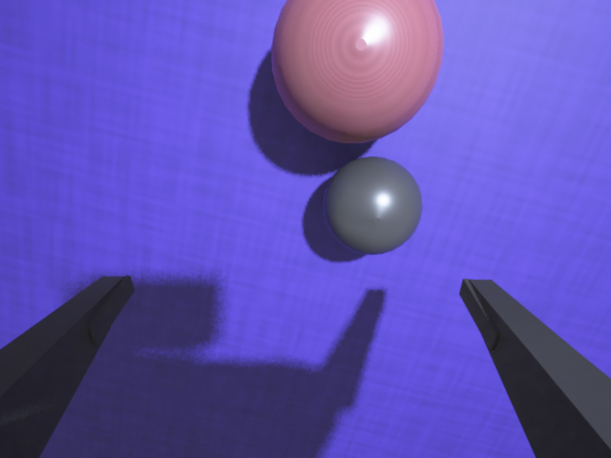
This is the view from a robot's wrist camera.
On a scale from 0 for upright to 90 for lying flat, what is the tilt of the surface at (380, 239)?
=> Approximately 64 degrees
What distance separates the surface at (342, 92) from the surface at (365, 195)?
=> Approximately 3.9 cm
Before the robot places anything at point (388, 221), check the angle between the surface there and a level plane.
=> Approximately 11 degrees
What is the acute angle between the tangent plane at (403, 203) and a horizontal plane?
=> Approximately 34 degrees
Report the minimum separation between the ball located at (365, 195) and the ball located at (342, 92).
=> Approximately 0.8 cm
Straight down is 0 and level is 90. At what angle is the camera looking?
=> Approximately 19 degrees
